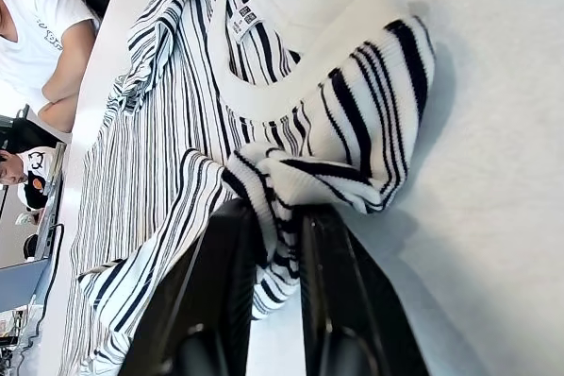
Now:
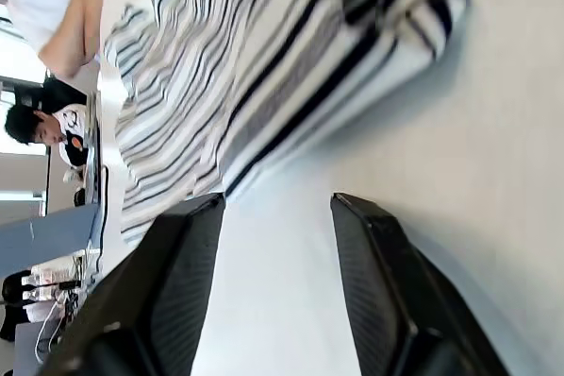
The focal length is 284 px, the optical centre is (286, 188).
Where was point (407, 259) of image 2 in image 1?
on the gripper
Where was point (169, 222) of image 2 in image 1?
on the gripper
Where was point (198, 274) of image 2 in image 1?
on the gripper
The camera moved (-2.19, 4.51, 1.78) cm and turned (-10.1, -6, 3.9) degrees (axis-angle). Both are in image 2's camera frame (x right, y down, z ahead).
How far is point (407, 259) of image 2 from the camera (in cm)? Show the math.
Match in image 1: it moves with the camera, so can't triangulate
Estimated depth ≈ 6.2 cm
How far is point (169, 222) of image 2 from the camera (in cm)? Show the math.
Match in image 1: it moves with the camera, so can't triangulate
Estimated depth ≈ 7.1 cm
